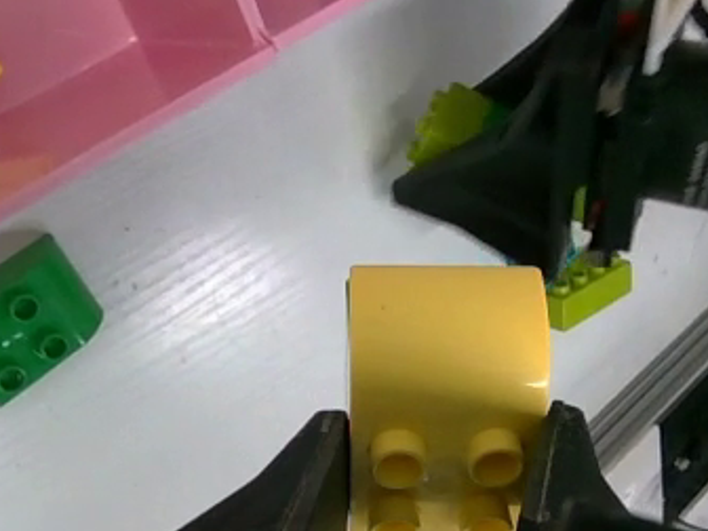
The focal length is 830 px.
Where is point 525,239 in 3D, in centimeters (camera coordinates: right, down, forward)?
(6.8, -1.0, 32.6)

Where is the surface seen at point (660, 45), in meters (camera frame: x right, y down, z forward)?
(0.097, -0.069, 0.260)

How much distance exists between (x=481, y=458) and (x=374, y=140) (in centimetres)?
24.5

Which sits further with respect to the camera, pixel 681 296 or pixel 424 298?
pixel 681 296

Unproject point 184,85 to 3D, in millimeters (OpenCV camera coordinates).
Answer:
(-45, -47, 229)

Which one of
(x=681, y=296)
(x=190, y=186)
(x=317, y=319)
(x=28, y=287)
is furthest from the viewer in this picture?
(x=681, y=296)

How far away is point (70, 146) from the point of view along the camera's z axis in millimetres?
216

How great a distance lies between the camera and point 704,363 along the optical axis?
1.969 feet

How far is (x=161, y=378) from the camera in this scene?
319 mm

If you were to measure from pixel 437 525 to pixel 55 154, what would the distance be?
135 mm

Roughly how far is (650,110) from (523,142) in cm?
4.5

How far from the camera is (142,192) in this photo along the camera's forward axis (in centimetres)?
30.1

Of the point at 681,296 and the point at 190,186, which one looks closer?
the point at 190,186

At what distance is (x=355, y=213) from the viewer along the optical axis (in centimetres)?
36.5

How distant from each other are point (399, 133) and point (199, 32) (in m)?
0.135

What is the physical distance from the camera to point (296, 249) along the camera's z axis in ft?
1.144

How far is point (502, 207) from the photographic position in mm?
322

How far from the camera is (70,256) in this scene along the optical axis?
28.9cm

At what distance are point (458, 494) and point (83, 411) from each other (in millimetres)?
200

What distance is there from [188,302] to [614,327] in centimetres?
30.7

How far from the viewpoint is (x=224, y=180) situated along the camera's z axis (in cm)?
32.1

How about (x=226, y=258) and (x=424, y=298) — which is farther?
(x=226, y=258)

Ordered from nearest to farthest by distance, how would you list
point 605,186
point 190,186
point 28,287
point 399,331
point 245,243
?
point 399,331 < point 28,287 < point 605,186 < point 190,186 < point 245,243
